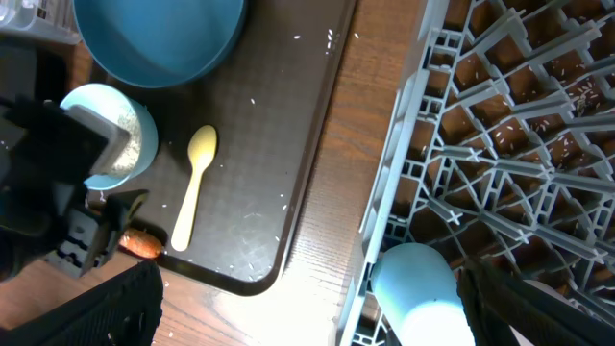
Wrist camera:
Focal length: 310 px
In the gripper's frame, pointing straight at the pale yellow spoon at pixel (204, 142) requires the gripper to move down.
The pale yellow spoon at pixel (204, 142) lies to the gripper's left.
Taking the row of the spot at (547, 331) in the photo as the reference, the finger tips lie above it.
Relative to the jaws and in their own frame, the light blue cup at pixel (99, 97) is 9 inches left, 0 inches up and 11 inches forward.
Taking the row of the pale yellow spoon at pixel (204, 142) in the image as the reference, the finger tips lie below it.
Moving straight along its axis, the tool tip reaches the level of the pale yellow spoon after 11 inches.
